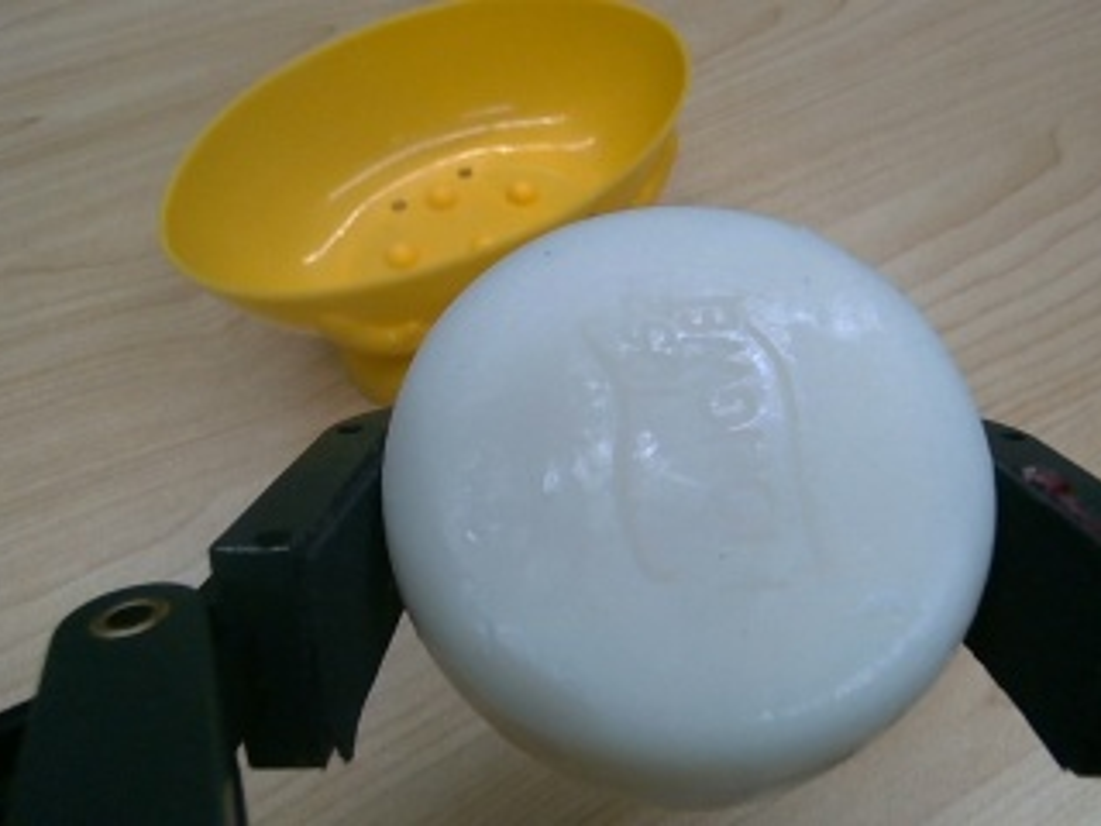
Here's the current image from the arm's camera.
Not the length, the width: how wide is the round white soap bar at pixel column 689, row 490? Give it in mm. Close to 59 millimetres.
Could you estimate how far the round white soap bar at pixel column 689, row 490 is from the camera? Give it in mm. The camera is 70 millimetres from the round white soap bar at pixel column 689, row 490.
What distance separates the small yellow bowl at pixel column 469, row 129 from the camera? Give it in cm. Roughly 20.0 centimetres from the viewpoint.
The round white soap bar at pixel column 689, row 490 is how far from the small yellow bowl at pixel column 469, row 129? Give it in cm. My estimate is 16.1 centimetres.
